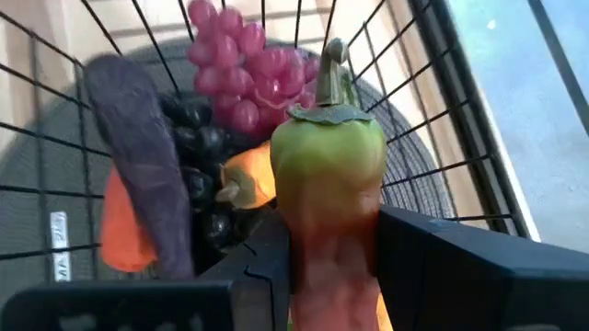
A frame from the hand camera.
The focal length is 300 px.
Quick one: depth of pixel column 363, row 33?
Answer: about 11.4 inches
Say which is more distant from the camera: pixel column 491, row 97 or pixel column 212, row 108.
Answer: pixel column 491, row 97
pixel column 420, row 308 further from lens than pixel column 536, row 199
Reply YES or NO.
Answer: NO
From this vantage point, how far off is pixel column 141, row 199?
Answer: about 5.9 inches
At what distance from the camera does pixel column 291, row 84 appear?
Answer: about 7.8 inches
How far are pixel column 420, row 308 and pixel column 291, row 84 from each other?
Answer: about 6.4 inches
